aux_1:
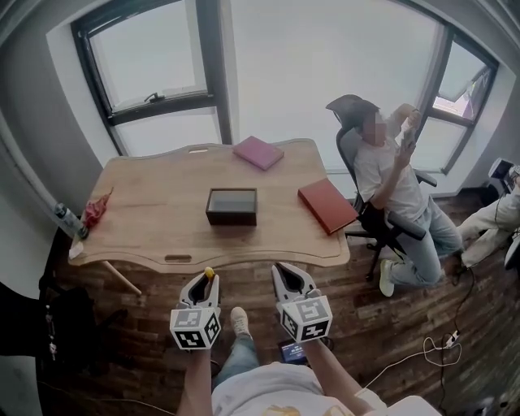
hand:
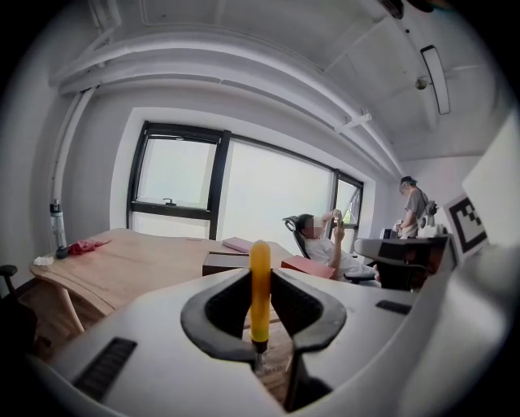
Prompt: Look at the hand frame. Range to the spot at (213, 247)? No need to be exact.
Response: The spot at (213, 247) sits about 31 inches away.

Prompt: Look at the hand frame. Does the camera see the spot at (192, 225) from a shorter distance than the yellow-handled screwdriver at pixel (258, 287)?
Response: no

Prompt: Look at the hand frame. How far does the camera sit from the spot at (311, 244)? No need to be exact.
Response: It's 41 inches away.

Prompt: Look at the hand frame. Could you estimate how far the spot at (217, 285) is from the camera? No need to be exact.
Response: About 3 inches.

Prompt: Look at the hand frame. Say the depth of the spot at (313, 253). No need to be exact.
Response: Roughly 39 inches from the viewpoint.

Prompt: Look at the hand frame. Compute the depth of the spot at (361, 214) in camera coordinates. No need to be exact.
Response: Around 80 inches.

